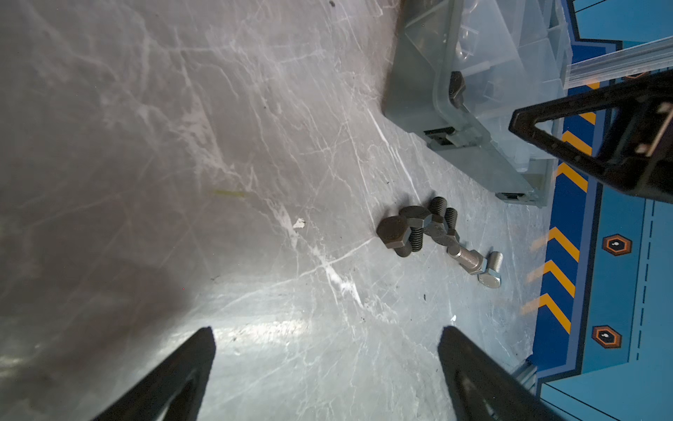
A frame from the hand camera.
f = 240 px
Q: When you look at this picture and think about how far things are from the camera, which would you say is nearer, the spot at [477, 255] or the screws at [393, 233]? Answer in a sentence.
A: Measured from the camera, the closer of the spot at [477, 255] and the screws at [393, 233] is the screws at [393, 233].
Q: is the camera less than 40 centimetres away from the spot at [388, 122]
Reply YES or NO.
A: YES.
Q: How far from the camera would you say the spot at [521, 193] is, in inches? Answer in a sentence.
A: Relative to the camera, the spot at [521, 193] sits at a depth of 11.2 inches.
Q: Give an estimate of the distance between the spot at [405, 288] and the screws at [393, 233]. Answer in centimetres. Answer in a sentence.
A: Measured point to point, the spot at [405, 288] and the screws at [393, 233] are 7.1 centimetres apart.
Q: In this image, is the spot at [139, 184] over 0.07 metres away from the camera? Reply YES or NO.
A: YES.
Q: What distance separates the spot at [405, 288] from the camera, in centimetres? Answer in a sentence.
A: From the viewpoint of this photo, the spot at [405, 288] is 21.5 centimetres away.
